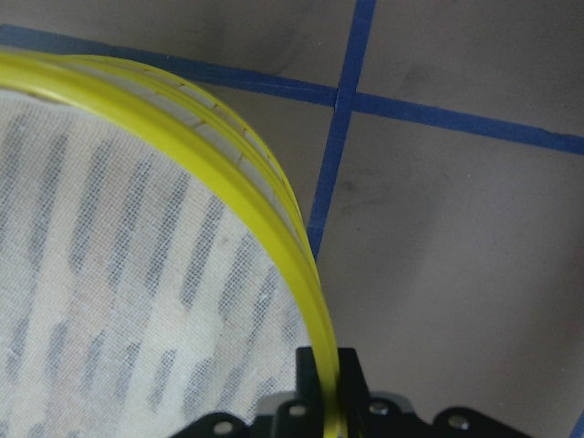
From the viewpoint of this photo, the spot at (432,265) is 264 mm away.
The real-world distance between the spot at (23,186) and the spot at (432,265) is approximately 219 mm.
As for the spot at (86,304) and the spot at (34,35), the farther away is the spot at (34,35).
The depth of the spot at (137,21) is 206 mm.
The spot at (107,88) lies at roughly 110 mm from the camera.
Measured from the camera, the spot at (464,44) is 220 mm away.
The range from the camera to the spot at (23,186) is 142 mm.
